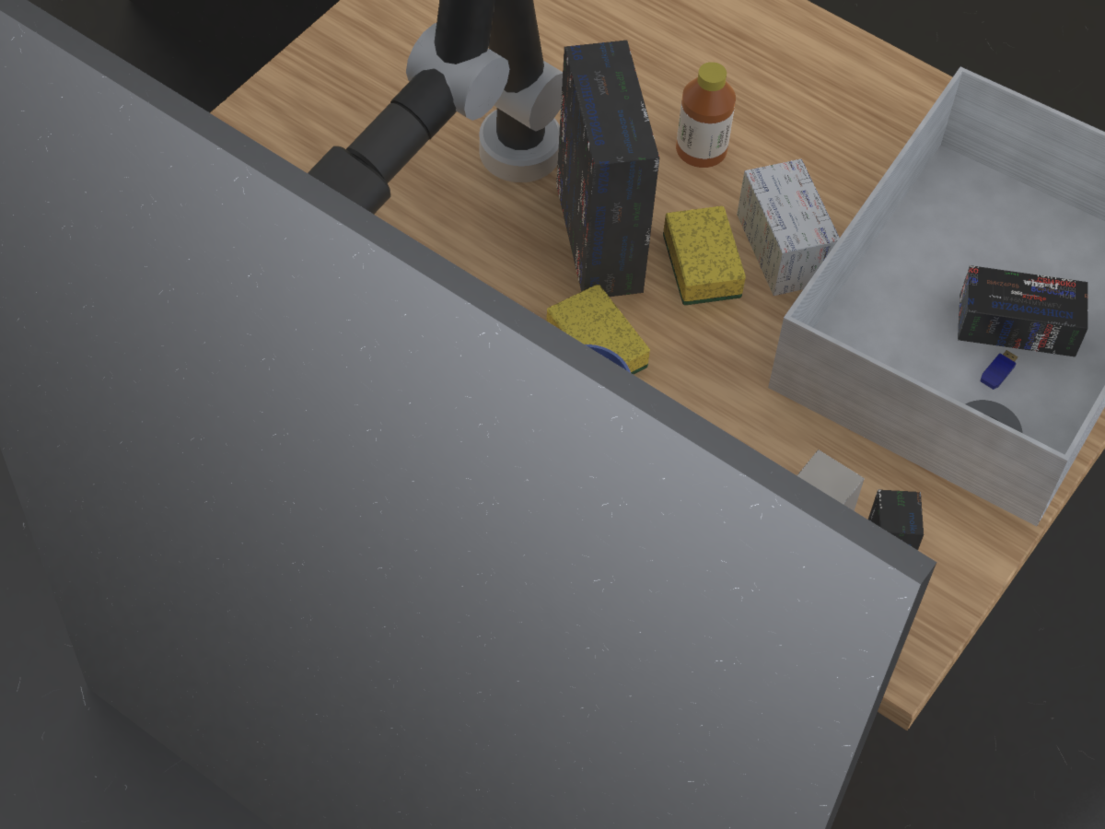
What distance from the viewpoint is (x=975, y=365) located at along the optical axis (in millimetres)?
2033

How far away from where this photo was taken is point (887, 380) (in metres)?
1.895

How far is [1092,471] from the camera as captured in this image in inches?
117.51

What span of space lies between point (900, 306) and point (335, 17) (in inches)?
29.03

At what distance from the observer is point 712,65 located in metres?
2.095

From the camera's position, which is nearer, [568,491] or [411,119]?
[568,491]

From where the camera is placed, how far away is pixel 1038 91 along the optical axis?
134.57 inches

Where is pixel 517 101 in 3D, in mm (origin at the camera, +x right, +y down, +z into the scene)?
(-37, -326, 2055)

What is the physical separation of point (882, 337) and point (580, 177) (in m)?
0.360

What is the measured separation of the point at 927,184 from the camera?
2168 mm

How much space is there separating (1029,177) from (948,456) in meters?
0.405

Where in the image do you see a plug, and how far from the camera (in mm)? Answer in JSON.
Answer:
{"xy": [998, 369], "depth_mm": 2022}

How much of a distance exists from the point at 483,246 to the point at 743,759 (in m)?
0.738

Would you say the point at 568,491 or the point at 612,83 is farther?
the point at 612,83

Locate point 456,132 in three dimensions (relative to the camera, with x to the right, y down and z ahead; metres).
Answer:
(-0.107, -0.314, 2.190)

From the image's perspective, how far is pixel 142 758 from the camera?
2672 mm

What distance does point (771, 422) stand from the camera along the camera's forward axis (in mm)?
1989

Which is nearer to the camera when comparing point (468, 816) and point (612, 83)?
point (612, 83)
